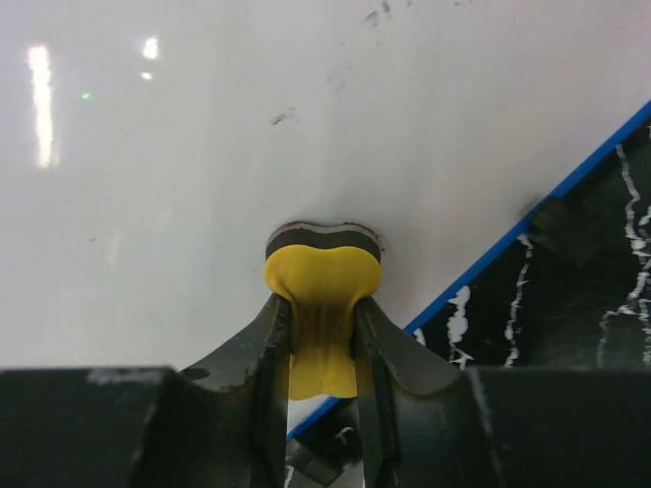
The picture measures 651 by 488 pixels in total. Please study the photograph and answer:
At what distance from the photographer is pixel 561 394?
1.30 inches

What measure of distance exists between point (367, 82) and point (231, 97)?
0.138 ft

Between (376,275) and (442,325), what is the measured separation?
0.087 meters

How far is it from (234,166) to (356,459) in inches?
6.23

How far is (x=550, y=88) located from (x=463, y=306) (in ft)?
0.328

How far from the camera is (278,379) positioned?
96mm

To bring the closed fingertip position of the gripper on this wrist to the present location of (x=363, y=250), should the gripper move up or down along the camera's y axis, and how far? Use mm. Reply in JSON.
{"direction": "up", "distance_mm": 19}

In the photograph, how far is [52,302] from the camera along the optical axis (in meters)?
0.128

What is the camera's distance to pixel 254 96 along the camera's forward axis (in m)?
0.116

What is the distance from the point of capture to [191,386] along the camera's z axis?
0.132 feet

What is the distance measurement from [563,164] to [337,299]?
0.351 feet

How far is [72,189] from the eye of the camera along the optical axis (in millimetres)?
114

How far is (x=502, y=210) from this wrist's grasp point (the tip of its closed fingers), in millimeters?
81

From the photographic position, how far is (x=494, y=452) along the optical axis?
3.3cm

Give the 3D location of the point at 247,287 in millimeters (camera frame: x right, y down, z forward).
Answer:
(-30, 14, 145)

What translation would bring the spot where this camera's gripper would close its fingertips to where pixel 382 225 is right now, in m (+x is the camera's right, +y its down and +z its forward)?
(0.022, -0.028, 0.000)

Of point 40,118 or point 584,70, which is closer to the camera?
point 40,118

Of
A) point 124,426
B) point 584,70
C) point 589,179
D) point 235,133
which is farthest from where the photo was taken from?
point 589,179

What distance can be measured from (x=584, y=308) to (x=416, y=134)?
0.107 metres

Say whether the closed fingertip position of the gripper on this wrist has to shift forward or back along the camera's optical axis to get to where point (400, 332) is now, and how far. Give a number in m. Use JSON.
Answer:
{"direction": "back", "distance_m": 0.047}

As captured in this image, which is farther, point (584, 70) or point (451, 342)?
point (451, 342)

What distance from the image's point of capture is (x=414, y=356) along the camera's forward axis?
8.7cm

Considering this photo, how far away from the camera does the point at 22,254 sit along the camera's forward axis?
119 millimetres

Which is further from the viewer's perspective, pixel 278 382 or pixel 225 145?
pixel 225 145

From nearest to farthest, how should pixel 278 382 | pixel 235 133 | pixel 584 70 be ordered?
pixel 278 382 → pixel 235 133 → pixel 584 70

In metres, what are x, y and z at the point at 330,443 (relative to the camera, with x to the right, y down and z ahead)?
(0.000, 0.102, 0.207)

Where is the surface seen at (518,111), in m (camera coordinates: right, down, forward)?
(0.069, -0.050, 0.144)
